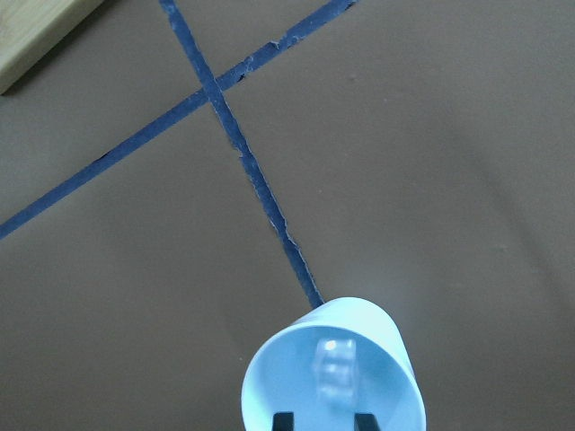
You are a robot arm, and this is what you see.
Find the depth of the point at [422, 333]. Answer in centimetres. 24.1
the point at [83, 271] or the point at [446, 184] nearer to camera point at [446, 184]
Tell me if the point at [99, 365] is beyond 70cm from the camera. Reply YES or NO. NO
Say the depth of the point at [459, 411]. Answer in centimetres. 23.8
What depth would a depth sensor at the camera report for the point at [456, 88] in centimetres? 22.7
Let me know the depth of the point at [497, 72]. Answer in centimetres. 22.1
